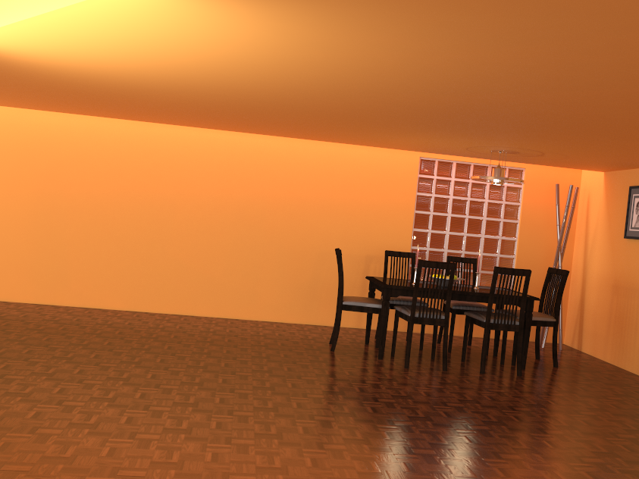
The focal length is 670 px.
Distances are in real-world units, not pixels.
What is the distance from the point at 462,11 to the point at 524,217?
4884 mm

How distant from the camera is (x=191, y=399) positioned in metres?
3.62

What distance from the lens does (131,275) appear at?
20.6 feet

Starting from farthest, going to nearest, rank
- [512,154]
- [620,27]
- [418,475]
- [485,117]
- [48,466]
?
[512,154], [485,117], [418,475], [48,466], [620,27]

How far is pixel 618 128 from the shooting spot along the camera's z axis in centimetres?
387

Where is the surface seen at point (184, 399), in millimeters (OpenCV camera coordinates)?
(-722, 854, 3610)

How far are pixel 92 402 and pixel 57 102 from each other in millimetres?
2674

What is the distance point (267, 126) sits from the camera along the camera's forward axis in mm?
5307

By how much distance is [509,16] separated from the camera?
81.7 inches

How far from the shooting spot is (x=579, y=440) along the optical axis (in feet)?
11.6

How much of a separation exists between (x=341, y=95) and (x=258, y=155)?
9.08 ft

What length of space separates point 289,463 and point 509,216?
4488 mm

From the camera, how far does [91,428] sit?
9.90 ft

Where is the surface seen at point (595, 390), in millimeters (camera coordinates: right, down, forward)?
(1957, 1072, 4752)

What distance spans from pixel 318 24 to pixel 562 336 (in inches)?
194

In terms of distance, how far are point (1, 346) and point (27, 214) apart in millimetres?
2055

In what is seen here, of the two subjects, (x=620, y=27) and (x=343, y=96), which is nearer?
(x=620, y=27)

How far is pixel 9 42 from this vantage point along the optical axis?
3.15 m

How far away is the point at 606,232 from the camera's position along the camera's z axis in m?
6.15

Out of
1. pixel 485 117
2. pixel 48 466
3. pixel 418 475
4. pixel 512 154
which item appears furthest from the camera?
pixel 512 154

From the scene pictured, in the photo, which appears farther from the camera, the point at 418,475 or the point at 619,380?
the point at 619,380

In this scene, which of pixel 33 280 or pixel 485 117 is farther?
pixel 33 280

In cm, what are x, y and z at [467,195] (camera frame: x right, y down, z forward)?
(146, -44, 660)
